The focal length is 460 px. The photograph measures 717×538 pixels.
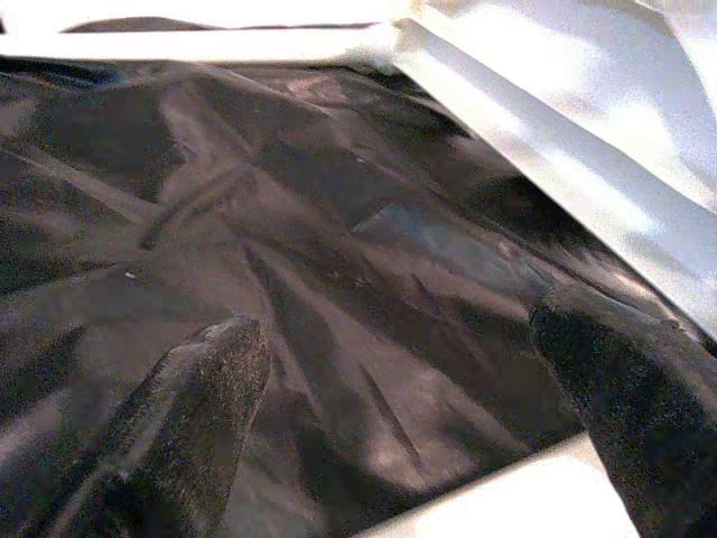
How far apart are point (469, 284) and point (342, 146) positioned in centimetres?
16.1

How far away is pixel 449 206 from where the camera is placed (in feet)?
1.032

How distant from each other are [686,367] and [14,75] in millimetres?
441

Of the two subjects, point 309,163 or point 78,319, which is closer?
point 78,319

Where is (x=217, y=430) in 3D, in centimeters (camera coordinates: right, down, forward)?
(-2.4, 2.7, 7.5)

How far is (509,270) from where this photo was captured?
0.272m

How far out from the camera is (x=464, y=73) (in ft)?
1.353

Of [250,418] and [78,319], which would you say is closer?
[250,418]

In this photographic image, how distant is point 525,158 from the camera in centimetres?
33.9

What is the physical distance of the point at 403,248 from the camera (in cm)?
27.4

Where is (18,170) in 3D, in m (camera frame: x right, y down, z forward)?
(-0.204, -0.058, 0.266)

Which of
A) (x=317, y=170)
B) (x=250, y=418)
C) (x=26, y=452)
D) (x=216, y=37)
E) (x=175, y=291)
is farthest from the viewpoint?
(x=216, y=37)

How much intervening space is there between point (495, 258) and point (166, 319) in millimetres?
188

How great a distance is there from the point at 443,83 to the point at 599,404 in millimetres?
397

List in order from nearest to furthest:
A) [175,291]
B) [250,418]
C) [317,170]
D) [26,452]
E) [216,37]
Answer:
[250,418] < [26,452] < [175,291] < [317,170] < [216,37]

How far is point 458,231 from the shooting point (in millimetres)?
294

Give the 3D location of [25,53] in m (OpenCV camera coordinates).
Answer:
(-0.262, -0.166, 0.348)

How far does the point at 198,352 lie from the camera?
7.8cm

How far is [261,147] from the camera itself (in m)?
0.331

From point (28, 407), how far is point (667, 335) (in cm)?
20.9

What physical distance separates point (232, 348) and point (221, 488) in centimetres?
2.4

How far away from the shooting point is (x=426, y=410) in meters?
0.200
